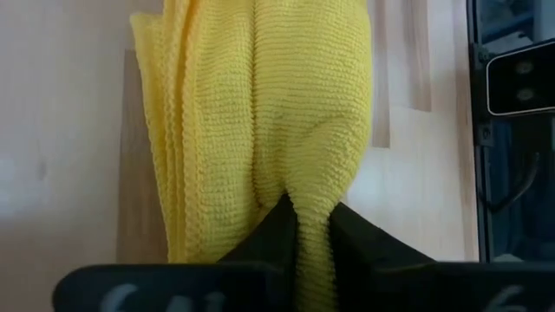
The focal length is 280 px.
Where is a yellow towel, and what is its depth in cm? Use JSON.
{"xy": [255, 64], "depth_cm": 9.7}
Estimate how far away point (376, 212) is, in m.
0.15
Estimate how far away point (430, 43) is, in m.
0.19
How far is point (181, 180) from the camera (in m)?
0.09
